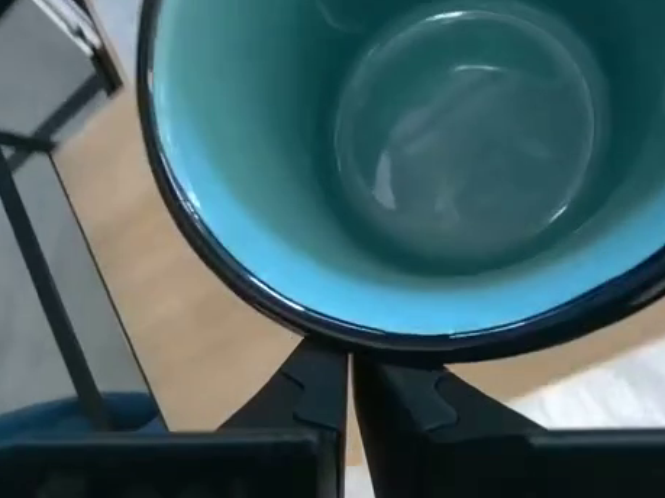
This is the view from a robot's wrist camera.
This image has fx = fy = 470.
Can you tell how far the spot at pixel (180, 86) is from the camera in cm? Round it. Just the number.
10

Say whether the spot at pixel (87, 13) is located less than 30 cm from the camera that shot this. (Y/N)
N.

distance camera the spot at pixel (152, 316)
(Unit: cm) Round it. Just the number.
22

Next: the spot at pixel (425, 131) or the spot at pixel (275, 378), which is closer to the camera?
spot at pixel (275, 378)

